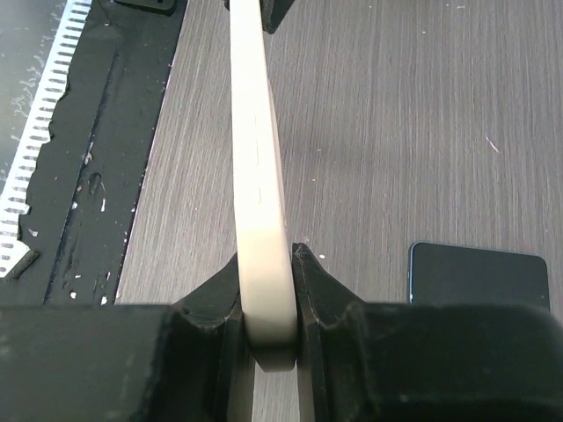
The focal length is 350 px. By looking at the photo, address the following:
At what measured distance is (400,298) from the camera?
34.3 cm

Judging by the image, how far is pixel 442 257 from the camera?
35.1cm

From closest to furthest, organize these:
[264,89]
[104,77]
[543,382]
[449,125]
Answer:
[543,382] < [264,89] < [104,77] < [449,125]

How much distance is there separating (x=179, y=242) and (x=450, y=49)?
38.9 centimetres

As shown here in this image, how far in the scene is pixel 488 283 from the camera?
1.139ft

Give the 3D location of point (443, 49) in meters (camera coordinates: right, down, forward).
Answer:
(0.195, -0.195, 0.414)

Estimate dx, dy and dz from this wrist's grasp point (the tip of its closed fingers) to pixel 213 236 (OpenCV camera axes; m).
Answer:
(-0.066, 0.008, 0.190)

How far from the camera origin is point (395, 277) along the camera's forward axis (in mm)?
347

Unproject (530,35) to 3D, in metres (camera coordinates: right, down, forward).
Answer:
(0.312, -0.221, 0.431)

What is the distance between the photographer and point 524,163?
38.9 cm

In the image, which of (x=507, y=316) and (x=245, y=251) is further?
(x=245, y=251)

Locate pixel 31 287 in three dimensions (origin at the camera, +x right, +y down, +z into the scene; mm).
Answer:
(-230, 71, 312)

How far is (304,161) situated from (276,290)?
297mm

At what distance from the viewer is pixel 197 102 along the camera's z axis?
0.37m

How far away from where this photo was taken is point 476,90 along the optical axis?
1.329ft

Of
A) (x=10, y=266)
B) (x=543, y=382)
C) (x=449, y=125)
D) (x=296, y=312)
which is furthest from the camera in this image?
(x=449, y=125)

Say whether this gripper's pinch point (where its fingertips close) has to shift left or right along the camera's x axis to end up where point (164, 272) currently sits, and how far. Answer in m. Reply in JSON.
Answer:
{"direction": "left", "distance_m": 0.110}

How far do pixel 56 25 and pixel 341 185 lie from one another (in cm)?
35.7

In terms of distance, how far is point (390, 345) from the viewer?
1.23 inches

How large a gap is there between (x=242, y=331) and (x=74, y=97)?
379 millimetres

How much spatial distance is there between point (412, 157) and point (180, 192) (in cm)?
25.0

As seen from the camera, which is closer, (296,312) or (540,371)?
(540,371)

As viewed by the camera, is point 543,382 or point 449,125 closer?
point 543,382

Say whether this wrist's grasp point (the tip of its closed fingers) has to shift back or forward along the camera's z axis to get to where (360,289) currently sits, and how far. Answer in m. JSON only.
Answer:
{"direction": "forward", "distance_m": 0.191}

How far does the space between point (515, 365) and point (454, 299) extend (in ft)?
1.16

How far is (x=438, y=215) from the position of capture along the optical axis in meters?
0.36

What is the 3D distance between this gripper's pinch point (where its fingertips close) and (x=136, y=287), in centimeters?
22.6
